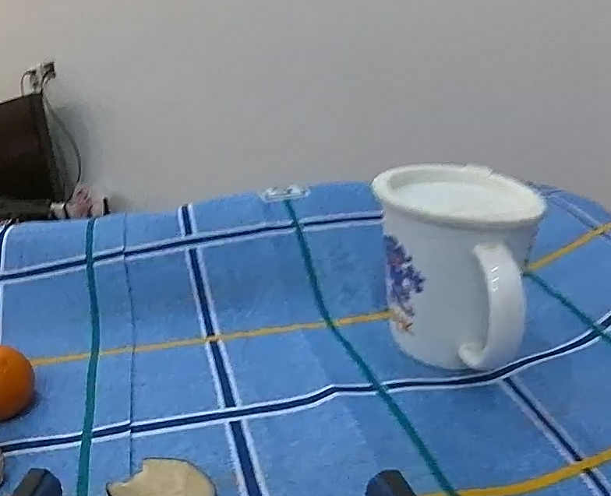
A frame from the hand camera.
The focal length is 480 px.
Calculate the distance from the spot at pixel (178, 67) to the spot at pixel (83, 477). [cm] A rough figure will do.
139
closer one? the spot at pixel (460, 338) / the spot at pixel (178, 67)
spot at pixel (460, 338)
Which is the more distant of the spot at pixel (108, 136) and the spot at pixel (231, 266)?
spot at pixel (108, 136)
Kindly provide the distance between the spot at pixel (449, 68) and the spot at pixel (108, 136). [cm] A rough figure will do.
115
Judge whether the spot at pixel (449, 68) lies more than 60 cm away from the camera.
Yes.
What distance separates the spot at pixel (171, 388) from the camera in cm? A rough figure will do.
24
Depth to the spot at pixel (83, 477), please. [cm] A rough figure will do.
18
